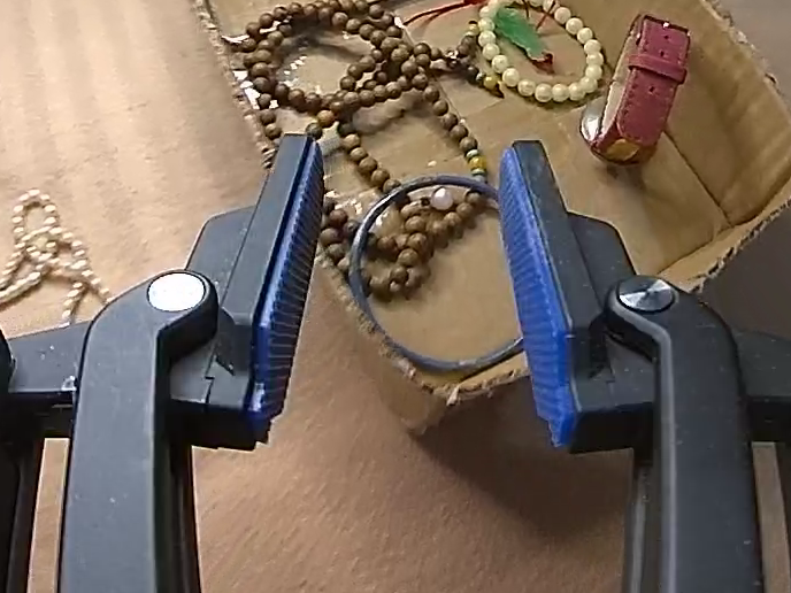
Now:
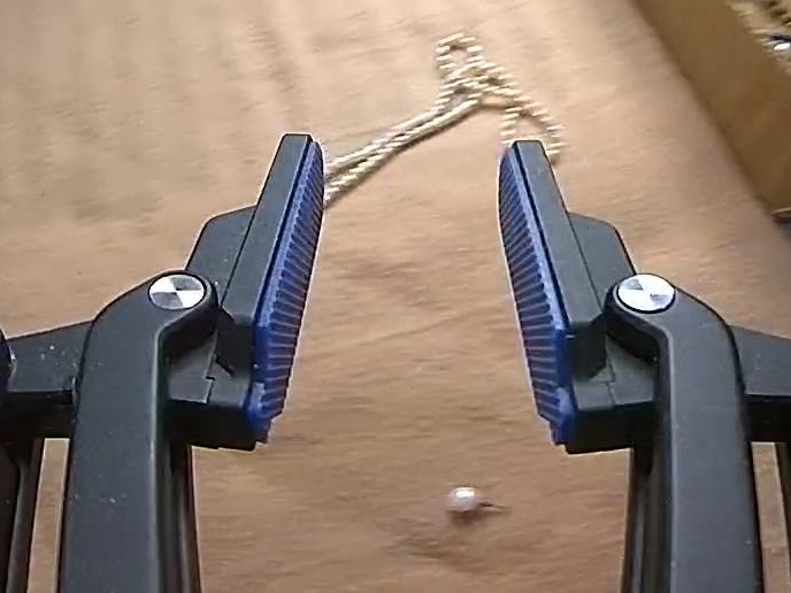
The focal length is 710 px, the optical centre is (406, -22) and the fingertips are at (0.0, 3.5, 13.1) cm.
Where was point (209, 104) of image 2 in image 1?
out of view
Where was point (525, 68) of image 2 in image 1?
[103, 232]
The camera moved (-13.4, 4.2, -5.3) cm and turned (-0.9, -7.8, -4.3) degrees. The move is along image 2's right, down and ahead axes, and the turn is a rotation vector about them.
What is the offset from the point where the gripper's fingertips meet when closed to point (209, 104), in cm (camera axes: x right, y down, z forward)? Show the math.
Same point in image 1: out of view, so can't triangulate
Depth ≈ 27.0 cm
Right of the camera ≈ -7.8 cm
Down from the camera ≈ 5.0 cm
From the fingertips = (right, down, depth) - fingertips = (-7.8, 5.0, 27.0) - (0.0, 3.5, 13.1) = (-7.8, 1.5, 13.9) cm
If I closed now, would that point be between the fingertips? no
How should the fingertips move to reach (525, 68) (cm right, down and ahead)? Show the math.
Same point in image 1: (103, 232)
Lens distortion: too large to triangulate
Depth ≈ 29.5 cm
Right of the camera = (x - centre x) * depth / focal length = (525 - 406) * 29.5 / 710 = 4.9 cm
Down from the camera = (y - centre y) * depth / focal length = (68 - (-22)) * 29.5 / 710 = 3.7 cm
From the fingertips = (right, down, depth) - fingertips = (4.9, 3.7, 29.5) - (0.0, 3.5, 13.1) = (4.9, 0.2, 16.4) cm
If I closed now, would that point be between the fingertips? no
